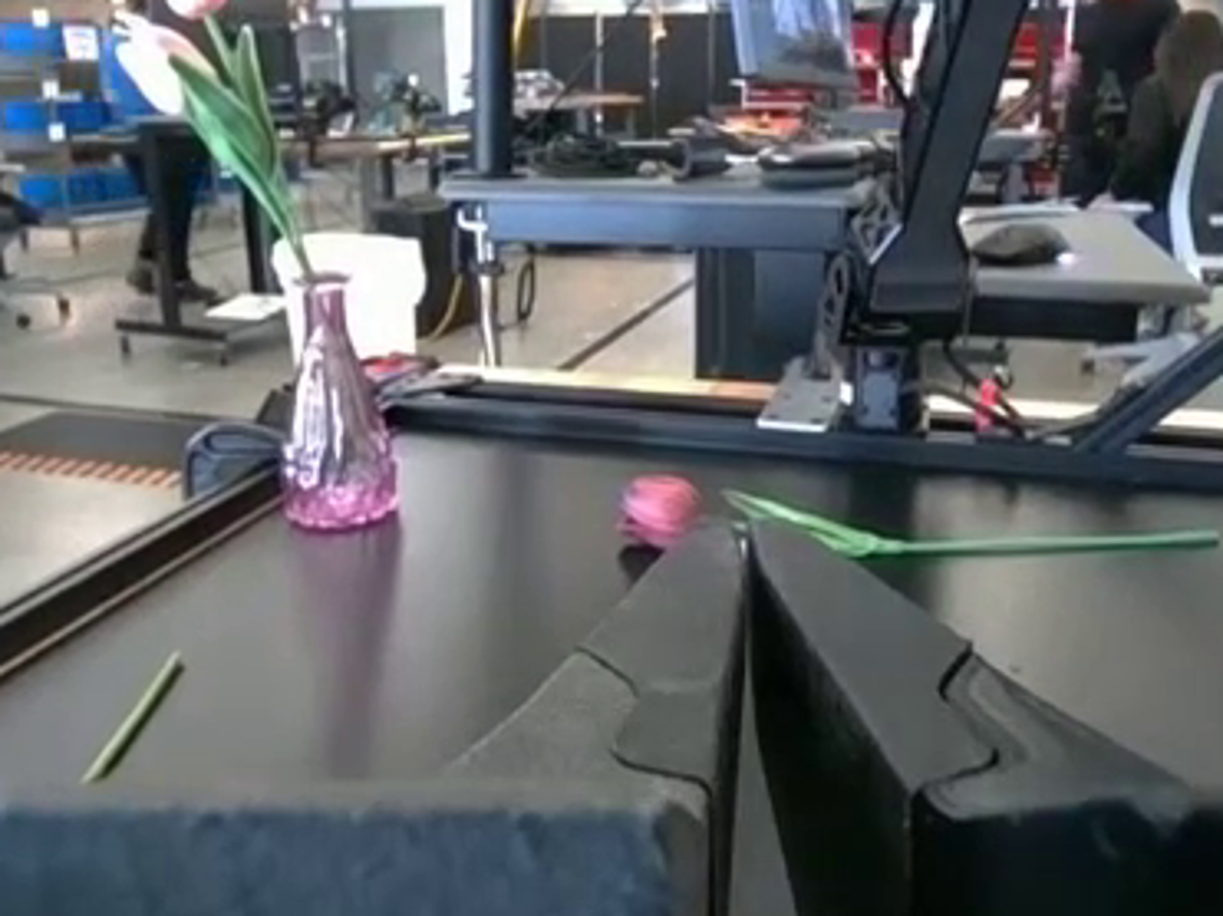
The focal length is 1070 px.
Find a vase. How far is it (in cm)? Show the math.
Position in the image: (334, 459)
Edge pixels: (341, 278), (341, 528)
Span in the image = 528 - 278 = 250 px
Real span ~ 14.6 cm
Distance from the camera = focal length * real span / span in the image = 1070 * 14.6 / 250 = 62.5 cm
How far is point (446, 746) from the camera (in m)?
0.418
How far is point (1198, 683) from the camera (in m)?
0.453
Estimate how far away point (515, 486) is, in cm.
68.9
